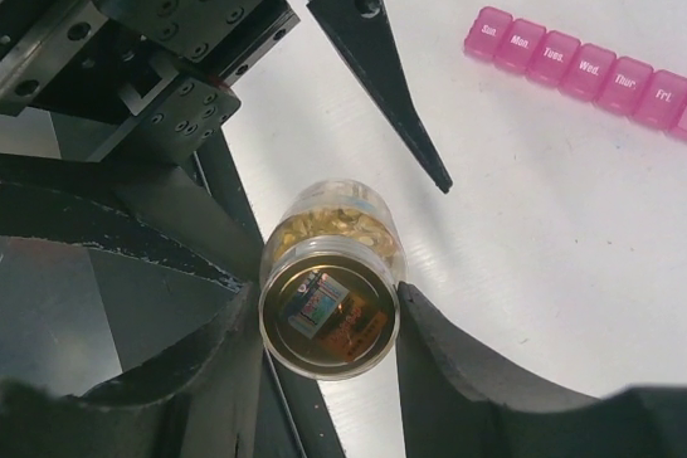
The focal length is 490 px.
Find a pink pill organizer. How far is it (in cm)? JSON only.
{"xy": [659, 100], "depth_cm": 36.6}
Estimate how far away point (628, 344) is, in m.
0.368
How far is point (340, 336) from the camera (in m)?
0.140
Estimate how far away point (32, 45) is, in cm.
11.6
